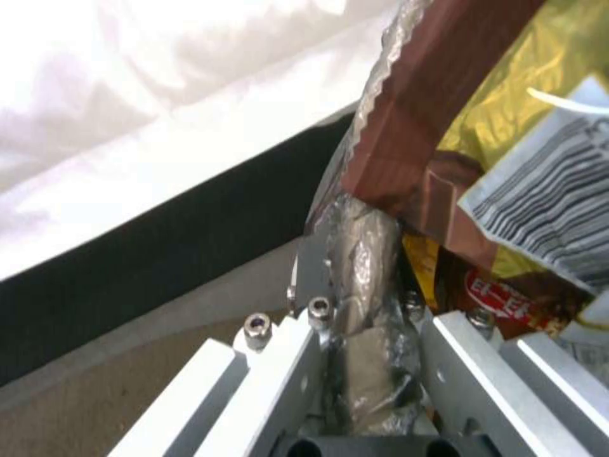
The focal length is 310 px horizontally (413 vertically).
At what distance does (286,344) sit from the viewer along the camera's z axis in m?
0.076

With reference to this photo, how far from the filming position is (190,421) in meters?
0.061

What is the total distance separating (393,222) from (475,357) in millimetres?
34

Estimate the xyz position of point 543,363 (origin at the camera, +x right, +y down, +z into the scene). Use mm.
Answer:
(53, 22, 67)

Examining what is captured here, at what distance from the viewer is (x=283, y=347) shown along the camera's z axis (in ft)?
0.247

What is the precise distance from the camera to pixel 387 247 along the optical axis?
90 mm

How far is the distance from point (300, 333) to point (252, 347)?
0.052ft

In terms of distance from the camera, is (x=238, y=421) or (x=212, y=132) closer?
(x=238, y=421)

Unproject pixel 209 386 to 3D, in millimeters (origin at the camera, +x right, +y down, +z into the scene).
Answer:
(-20, 25, 67)

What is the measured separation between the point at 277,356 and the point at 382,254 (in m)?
0.037

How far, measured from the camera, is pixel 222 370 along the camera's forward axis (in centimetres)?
7.1

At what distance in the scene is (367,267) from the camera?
88mm

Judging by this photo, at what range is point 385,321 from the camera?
3.40 inches

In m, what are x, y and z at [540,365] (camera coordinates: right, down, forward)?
(0.052, 0.022, 0.067)

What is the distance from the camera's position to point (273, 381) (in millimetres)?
67

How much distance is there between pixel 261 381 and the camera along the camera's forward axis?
0.067 m
